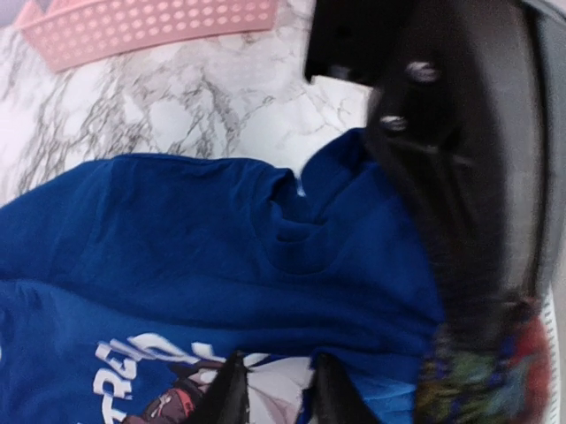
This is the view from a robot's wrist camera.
**Question:** Ranking the spot at pixel (190,132) and the spot at pixel (476,134) by distance from the camera, which comes out farther? Answer in a sentence.
**Answer:** The spot at pixel (190,132) is the more distant one.

**Question:** Depth of the spot at pixel (297,81) from the viewer (inches)? Answer in a sentence.
**Answer:** The camera is 11 inches from the spot at pixel (297,81).

**Question:** depth from camera for the spot at pixel (207,199)
Measure in inches. Tell me briefly.
**Answer:** Estimated at 9 inches.

